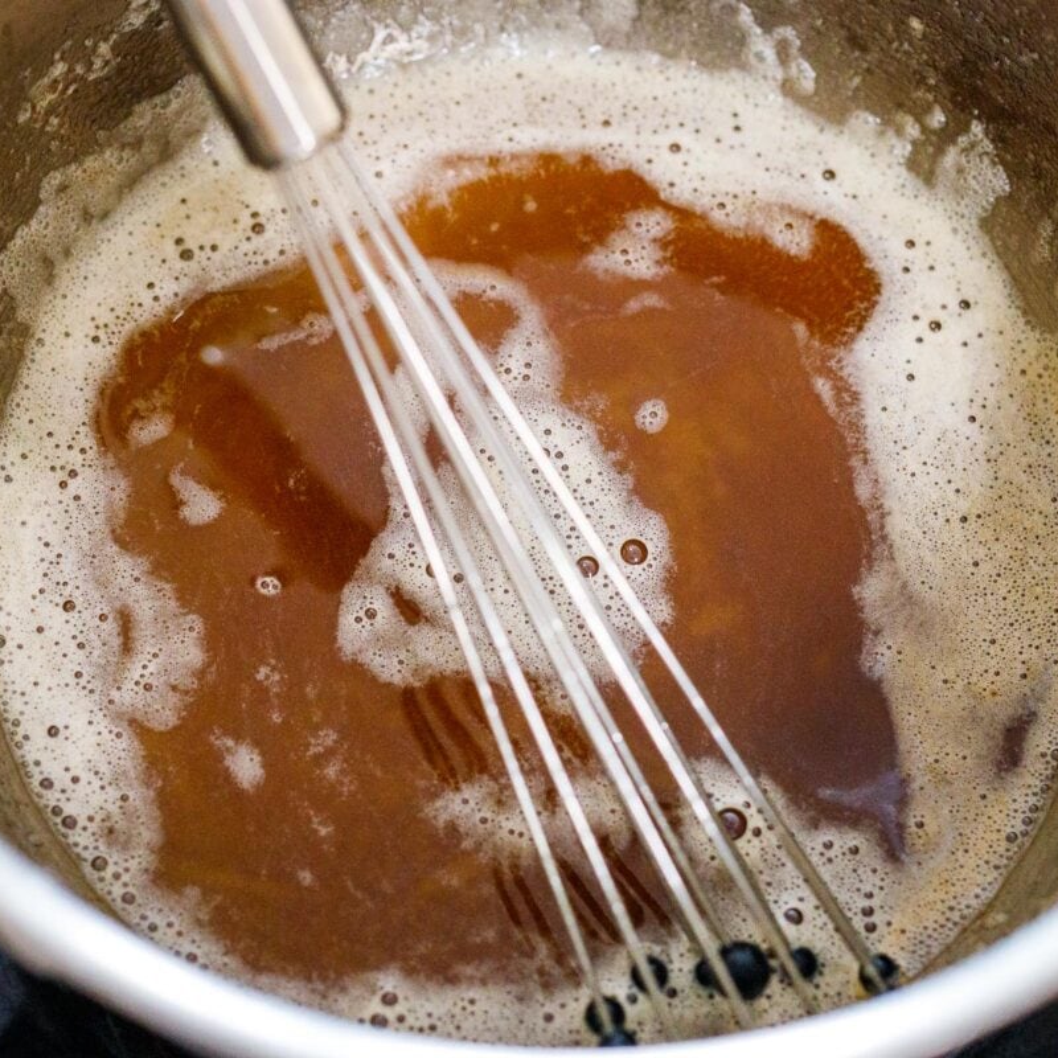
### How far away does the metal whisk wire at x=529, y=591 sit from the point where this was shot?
264 millimetres

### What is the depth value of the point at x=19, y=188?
303 millimetres

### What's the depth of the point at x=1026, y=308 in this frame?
321 millimetres

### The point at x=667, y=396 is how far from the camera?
318 millimetres

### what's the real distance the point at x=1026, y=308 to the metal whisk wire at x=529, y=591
105 millimetres

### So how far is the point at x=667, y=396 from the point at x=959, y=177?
59 millimetres

